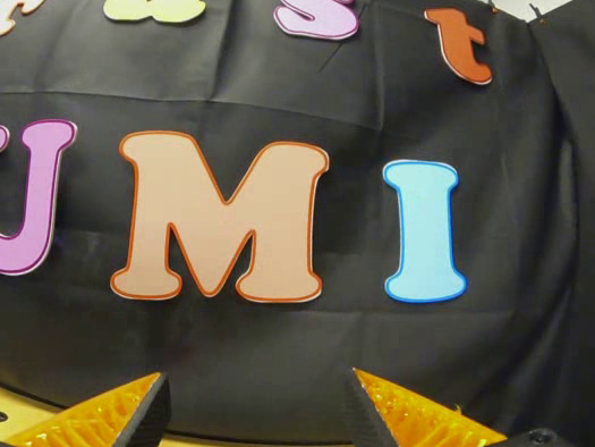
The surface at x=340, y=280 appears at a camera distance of 0.65m.
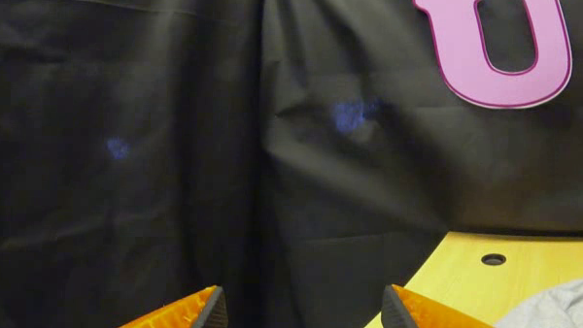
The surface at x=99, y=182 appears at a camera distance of 0.38m.
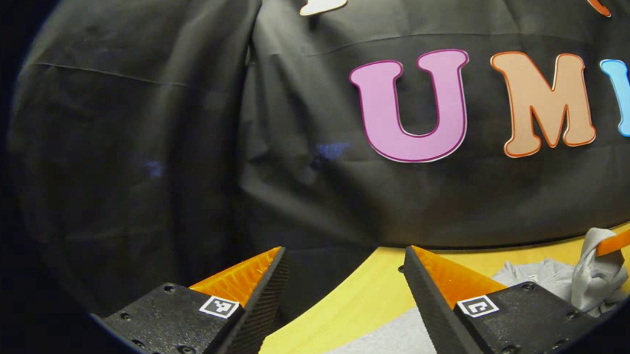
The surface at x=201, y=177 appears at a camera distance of 0.56m.
